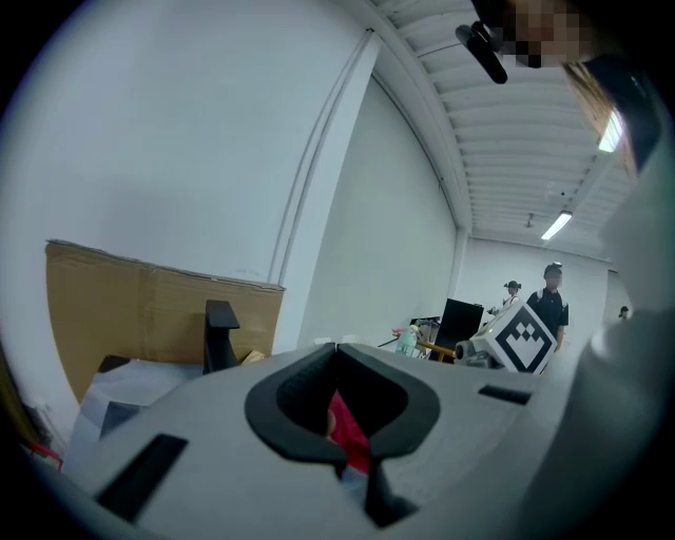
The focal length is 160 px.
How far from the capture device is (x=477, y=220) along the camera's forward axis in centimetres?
328.4

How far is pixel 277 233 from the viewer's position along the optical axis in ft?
1.347

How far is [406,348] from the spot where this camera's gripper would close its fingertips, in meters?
0.664

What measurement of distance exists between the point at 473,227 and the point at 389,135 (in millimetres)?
4273

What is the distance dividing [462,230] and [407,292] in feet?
10.473

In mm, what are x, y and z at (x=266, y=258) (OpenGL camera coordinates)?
(-189, 21, -400)

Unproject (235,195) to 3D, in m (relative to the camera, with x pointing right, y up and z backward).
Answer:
(-0.243, 0.171, -0.323)

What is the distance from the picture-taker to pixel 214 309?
0.726ft

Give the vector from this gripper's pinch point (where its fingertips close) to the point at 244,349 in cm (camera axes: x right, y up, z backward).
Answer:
(-24.7, -15.9, -23.5)

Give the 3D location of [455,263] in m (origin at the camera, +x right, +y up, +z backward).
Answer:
(2.777, 0.086, -3.251)

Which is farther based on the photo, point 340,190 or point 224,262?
point 340,190

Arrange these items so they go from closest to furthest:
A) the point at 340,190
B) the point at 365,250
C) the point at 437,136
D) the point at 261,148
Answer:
the point at 261,148 < the point at 340,190 < the point at 365,250 < the point at 437,136

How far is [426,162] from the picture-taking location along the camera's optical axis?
1576mm

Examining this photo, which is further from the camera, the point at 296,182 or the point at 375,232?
the point at 375,232

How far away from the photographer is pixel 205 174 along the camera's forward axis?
0.265 metres

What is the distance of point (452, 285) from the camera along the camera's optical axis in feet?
10.407

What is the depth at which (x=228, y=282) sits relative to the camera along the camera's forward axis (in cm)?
31.4

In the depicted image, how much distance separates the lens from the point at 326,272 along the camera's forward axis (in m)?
0.785

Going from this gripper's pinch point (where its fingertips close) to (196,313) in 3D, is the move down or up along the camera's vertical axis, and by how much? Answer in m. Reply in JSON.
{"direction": "down", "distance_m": 0.048}

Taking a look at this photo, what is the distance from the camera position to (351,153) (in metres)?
0.776

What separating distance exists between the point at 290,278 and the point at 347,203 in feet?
1.858

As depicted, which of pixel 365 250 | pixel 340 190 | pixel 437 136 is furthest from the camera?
pixel 437 136

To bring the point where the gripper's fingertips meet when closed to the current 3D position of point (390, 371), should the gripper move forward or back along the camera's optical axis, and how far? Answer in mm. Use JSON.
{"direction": "back", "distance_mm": 42}

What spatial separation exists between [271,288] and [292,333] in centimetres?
17.0

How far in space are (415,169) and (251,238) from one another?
5.424 ft

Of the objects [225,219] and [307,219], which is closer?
[225,219]

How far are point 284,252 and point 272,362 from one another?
371 millimetres
